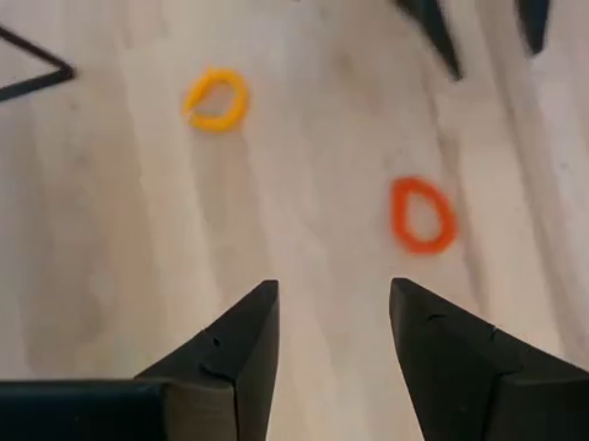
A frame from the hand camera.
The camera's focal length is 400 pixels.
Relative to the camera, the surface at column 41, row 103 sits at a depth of 13.8 inches.
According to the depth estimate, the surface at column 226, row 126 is 12.5 inches from the camera.
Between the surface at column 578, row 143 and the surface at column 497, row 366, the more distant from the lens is the surface at column 578, row 143.
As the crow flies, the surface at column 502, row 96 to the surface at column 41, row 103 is 14.9 inches.
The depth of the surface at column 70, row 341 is 13.4 inches.
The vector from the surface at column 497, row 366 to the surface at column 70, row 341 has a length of 14.5 inches.
